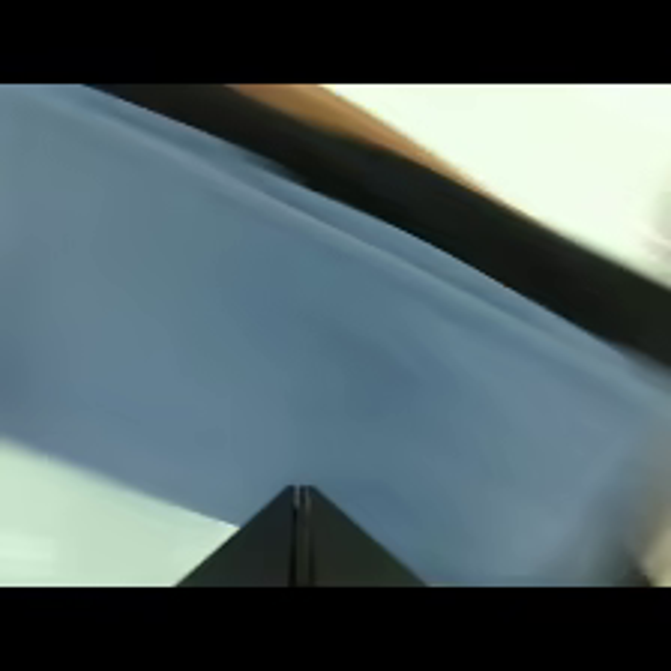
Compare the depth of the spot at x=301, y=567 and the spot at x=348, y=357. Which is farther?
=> The spot at x=348, y=357
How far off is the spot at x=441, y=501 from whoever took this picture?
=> 38.6 centimeters
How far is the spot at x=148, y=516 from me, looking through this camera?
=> 45.8 centimeters
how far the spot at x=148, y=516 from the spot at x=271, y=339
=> 17.3 centimeters
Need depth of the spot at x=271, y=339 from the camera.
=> 35.7 centimeters
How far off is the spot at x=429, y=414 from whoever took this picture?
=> 37.1 centimeters
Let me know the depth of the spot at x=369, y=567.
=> 13.9 centimeters
